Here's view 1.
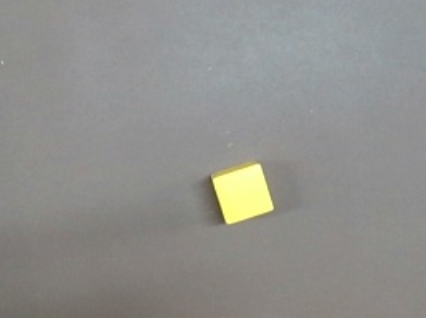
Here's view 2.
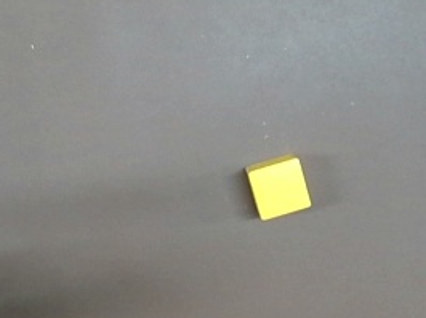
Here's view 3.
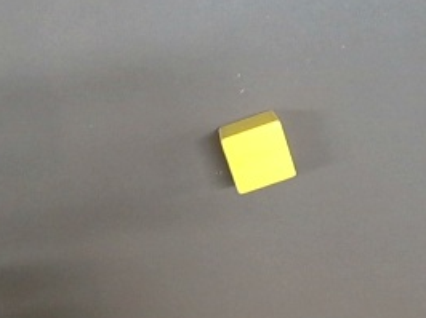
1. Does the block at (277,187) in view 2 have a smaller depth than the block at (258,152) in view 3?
no
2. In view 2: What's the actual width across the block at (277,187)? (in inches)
around 2.0 in
